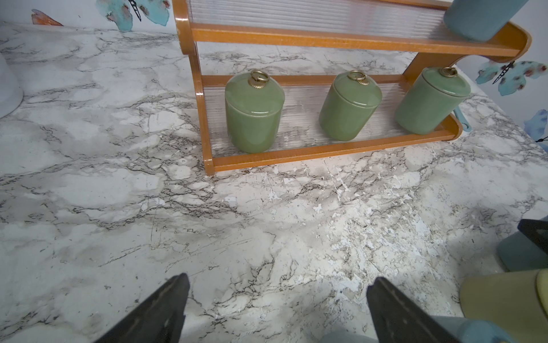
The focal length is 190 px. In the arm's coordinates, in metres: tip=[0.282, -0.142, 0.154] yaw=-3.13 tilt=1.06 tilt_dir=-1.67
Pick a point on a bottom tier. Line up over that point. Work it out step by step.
Bottom tier: at (301, 142)
Going straight down, the gripper lands at: (253, 297)
Offset right in the picture ≈ 0.068 m
Offset up in the picture ≈ 0.214 m
Picture right, in the arm's axes = (cos(yaw), sin(yaw)) = (cos(-3.13), sin(-3.13)) = (-1.000, -0.012)
Picture up, in the arm's axes = (-sin(yaw), cos(yaw)) = (0.012, -1.000)
Move = offset right * picture right + offset up * picture up = 0.068 * (-1.000, -0.012) + 0.214 * (0.012, -1.000) = (-0.065, -0.215) m
New position = tip + move = (0.282, -0.142) + (-0.065, -0.215) = (0.217, -0.357) m
Length of the move = sqrt((-0.065)^2 + (-0.215)^2) = 0.225 m
Lined up before the move (within 0.02 m)? 0.225 >= 0.02, so no
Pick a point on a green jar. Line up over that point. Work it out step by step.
Green jar: at (254, 93)
Going straight down, the gripper lands at: (253, 297)
Offset right in the picture ≈ -0.019 m
Offset up in the picture ≈ 0.185 m
Picture right, in the arm's axes = (cos(yaw), sin(yaw)) = (cos(-3.13), sin(-3.13)) = (-1.000, -0.012)
Picture up, in the arm's axes = (-sin(yaw), cos(yaw)) = (0.012, -1.000)
Move = offset right * picture right + offset up * picture up = -0.019 * (-1.000, -0.012) + 0.185 * (0.012, -1.000) = (0.021, -0.185) m
New position = tip + move = (0.282, -0.142) + (0.021, -0.185) = (0.303, -0.327) m
Length of the move = sqrt(0.021^2 + (-0.185)^2) = 0.186 m
Lined up before the move (within 0.02 m)? 0.186 >= 0.02, so no
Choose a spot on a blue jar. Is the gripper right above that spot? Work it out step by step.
Blue jar: at (474, 19)
Going straight down, the gripper lands at: (253, 297)
Offset right in the picture ≈ 0.269 m
Offset up in the picture ≈ 0.299 m
Picture right, in the arm's axes = (cos(yaw), sin(yaw)) = (cos(-3.13), sin(-3.13)) = (-1.000, -0.012)
Picture up, in the arm's axes = (-sin(yaw), cos(yaw)) = (0.012, -1.000)
Move = offset right * picture right + offset up * picture up = 0.269 * (-1.000, -0.012) + 0.299 * (0.012, -1.000) = (-0.265, -0.302) m
New position = tip + move = (0.282, -0.142) + (-0.265, -0.302) = (0.017, -0.444) m
Length of the move = sqrt((-0.265)^2 + (-0.302)^2) = 0.402 m
Lined up (within 0.02 m)? 0.402 >= 0.02, so no
